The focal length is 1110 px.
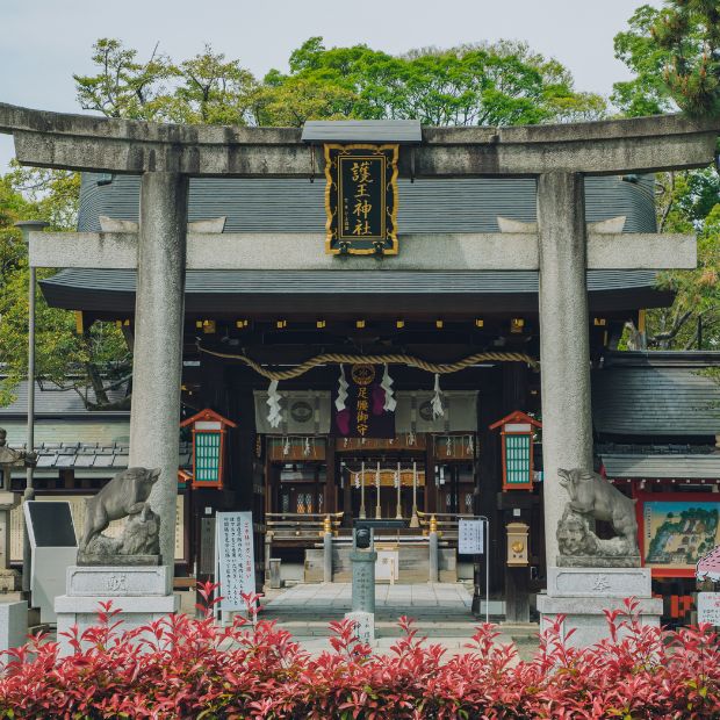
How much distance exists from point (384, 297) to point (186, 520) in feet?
22.3

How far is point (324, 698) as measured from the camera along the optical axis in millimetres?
8305

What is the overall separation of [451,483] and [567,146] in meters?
27.3

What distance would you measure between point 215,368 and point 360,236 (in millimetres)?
6545

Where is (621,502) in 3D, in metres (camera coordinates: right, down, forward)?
(3.15, 1.71, 13.41)

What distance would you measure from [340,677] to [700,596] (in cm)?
737

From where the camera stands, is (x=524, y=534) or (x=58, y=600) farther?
(x=524, y=534)

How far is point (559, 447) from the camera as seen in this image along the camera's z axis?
46.6 feet

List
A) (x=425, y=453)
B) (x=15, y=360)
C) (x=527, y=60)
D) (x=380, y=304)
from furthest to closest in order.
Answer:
(x=527, y=60) > (x=425, y=453) > (x=15, y=360) > (x=380, y=304)

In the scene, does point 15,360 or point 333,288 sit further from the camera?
point 15,360

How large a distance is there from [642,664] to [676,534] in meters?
11.1

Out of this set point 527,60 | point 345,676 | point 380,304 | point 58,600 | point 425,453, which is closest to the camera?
point 345,676

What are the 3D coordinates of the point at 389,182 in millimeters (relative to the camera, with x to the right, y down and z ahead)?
(397, -2374, 14930)

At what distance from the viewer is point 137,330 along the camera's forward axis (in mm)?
14453

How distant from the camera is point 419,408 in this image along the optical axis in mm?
21062

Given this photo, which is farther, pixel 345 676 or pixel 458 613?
pixel 458 613

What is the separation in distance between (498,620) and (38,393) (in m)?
11.9

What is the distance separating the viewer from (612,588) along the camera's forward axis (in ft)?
43.0

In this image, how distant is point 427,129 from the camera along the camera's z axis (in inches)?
591

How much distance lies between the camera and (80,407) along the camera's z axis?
25.3 meters

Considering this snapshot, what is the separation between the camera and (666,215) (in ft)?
104

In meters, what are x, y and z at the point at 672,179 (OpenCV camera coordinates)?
(8.71, -5.03, 31.00)

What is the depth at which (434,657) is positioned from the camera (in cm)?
861
